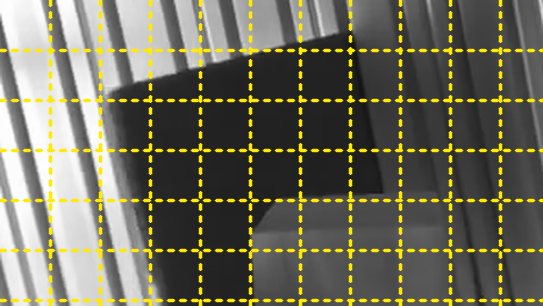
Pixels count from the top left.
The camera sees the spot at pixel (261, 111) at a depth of 470 mm.
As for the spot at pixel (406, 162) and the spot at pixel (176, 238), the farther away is the spot at pixel (406, 162).
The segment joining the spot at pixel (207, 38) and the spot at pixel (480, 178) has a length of 221 mm.
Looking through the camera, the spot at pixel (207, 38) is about 584 mm away.
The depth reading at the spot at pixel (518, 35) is 567 mm.
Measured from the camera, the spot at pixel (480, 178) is 586 mm away.
